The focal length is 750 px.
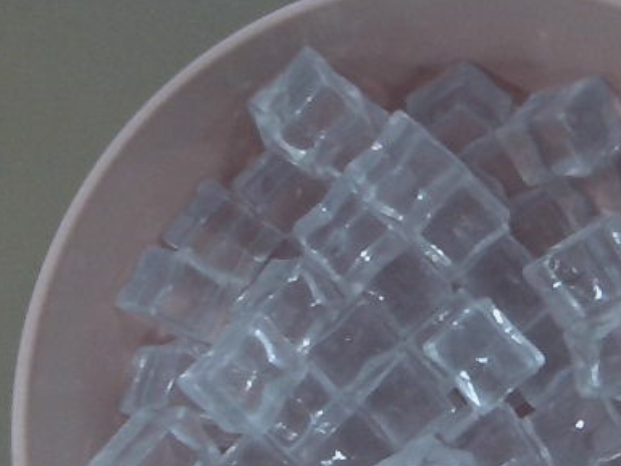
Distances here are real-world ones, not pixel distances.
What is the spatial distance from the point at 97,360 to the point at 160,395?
2.0cm

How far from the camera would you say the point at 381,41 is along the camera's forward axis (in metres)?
0.204

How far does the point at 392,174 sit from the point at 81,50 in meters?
0.170

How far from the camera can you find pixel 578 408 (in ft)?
0.677

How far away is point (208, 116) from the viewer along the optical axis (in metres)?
0.209

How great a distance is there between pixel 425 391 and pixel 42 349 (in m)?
0.102

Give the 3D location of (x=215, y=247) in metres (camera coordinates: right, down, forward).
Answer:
(-0.027, 0.004, 0.219)

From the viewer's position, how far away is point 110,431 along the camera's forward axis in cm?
20.9

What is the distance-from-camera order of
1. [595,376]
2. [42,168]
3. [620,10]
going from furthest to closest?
[42,168] > [595,376] > [620,10]

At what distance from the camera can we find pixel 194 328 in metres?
0.216

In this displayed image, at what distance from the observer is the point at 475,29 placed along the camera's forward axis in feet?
0.642

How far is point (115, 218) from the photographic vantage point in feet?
0.663

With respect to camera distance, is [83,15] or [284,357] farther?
[83,15]

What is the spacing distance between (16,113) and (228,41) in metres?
0.157

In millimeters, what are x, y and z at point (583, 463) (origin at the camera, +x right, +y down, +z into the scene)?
(77, 65, 204)

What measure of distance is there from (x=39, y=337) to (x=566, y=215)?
14.4cm

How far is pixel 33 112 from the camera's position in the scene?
1.046 ft

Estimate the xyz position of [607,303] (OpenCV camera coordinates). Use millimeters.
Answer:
(83, 20, 205)

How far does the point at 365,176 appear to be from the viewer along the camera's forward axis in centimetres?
21.2

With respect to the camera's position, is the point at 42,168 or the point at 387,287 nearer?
the point at 387,287

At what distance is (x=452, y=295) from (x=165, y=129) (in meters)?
0.091

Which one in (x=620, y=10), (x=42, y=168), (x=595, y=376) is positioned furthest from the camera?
(x=42, y=168)

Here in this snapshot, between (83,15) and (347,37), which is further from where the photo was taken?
(83,15)
